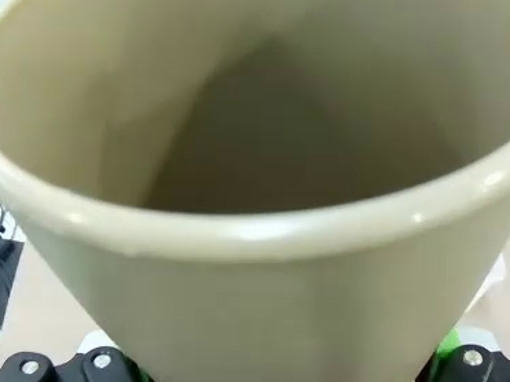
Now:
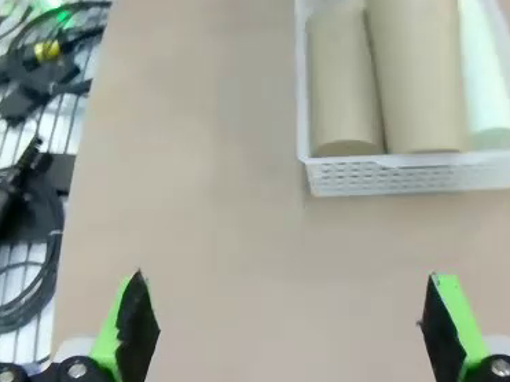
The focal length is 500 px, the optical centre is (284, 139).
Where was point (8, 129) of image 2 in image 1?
out of view
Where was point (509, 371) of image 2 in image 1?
on the gripper
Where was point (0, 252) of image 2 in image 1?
out of view
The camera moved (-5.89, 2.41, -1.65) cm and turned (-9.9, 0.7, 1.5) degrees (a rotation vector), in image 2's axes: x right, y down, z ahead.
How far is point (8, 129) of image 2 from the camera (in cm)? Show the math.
Match in image 1: out of view, so can't triangulate
Estimated depth: about 70.4 cm
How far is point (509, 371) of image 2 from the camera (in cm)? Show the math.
Match in image 1: it moves with the camera, so can't triangulate
Estimated depth: about 8.7 cm
